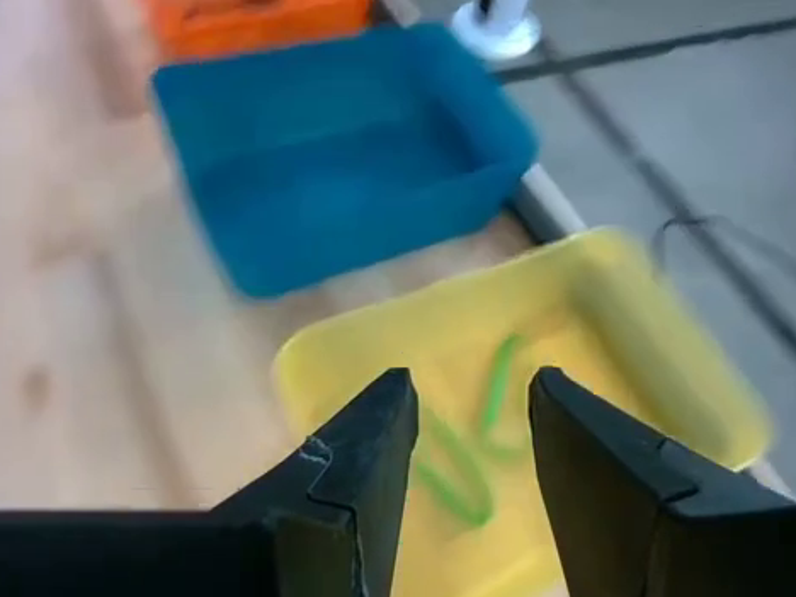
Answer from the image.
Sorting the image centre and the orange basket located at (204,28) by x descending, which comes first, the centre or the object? the centre
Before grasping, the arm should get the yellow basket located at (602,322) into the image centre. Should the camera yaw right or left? right
